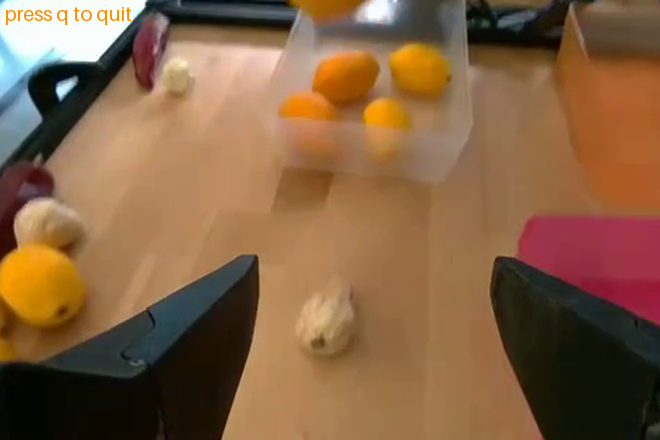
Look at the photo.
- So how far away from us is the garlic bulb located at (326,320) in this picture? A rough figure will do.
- Maybe 12 inches.
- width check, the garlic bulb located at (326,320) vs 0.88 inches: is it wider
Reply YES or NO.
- YES
